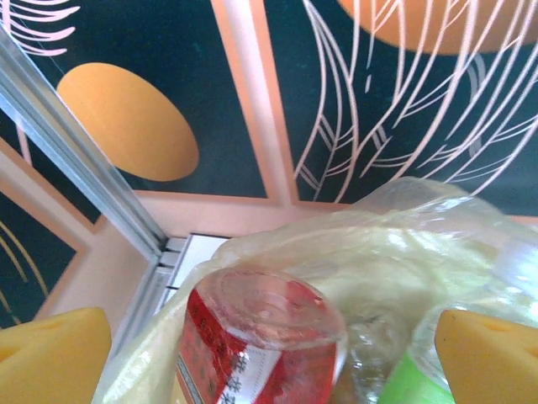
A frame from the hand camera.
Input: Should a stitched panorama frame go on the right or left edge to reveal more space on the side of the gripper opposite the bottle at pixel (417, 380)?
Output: Left.
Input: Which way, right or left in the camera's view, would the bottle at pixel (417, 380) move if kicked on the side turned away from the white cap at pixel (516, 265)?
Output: Right.
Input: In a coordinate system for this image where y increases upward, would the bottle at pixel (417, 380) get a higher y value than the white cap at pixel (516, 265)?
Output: No.
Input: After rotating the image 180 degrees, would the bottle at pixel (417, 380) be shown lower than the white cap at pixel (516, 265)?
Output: No.
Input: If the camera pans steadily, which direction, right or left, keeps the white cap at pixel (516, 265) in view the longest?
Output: Right.
